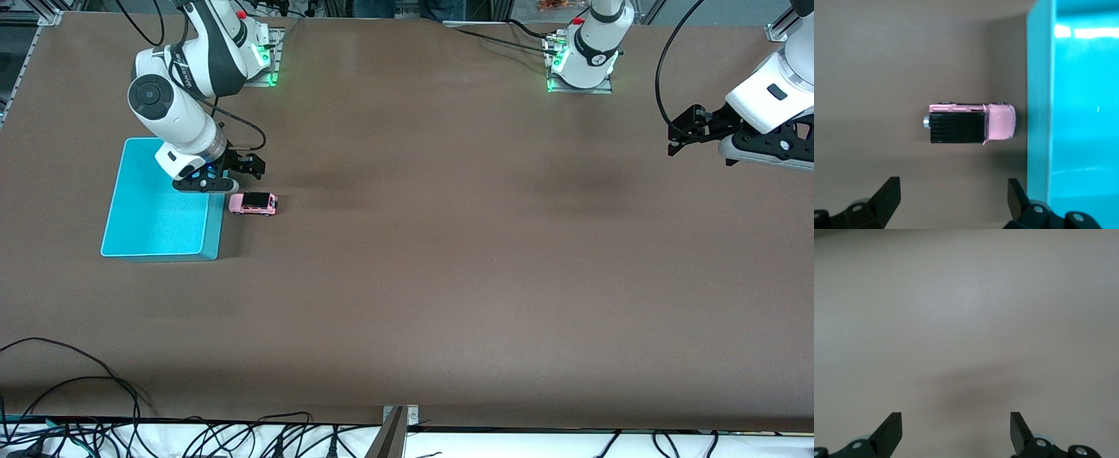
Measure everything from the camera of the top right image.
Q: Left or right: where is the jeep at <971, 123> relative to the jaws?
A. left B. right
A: B. right
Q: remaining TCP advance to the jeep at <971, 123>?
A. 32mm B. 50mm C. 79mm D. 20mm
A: C. 79mm
